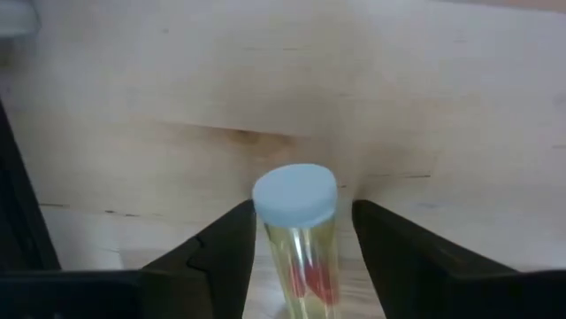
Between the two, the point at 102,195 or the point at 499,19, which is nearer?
the point at 499,19

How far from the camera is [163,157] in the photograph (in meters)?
0.102

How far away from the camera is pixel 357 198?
4.20 inches

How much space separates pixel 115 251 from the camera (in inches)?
4.90

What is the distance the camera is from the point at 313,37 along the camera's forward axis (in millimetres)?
82

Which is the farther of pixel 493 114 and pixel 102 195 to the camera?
pixel 102 195

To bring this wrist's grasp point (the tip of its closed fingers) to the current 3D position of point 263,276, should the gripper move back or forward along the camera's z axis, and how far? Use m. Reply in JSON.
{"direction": "forward", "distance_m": 0.024}

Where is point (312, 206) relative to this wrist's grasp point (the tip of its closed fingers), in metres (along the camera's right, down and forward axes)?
(-0.001, -0.004, -0.015)

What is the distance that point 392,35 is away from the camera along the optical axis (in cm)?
8.1

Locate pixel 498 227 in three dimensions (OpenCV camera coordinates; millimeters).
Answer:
(82, 25, 109)

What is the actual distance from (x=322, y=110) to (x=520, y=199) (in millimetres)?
81

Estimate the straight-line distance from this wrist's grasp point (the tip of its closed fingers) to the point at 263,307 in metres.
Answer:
0.065

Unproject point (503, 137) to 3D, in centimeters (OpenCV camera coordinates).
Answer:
(7.2, -0.8, 9.3)

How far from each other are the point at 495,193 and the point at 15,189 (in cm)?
18.4

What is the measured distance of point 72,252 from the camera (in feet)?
0.414

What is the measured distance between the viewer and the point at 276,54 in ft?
0.277

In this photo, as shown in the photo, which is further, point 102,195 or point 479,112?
point 102,195

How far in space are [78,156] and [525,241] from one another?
174mm

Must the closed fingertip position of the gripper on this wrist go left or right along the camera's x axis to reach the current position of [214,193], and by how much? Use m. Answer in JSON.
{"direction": "left", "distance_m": 0.037}

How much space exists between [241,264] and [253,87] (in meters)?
0.053

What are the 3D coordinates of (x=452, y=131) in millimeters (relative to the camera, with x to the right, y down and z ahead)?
(54, -10, 93)

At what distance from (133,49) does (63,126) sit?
0.131ft

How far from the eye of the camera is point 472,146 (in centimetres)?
9.5

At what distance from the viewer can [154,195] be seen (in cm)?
11.0
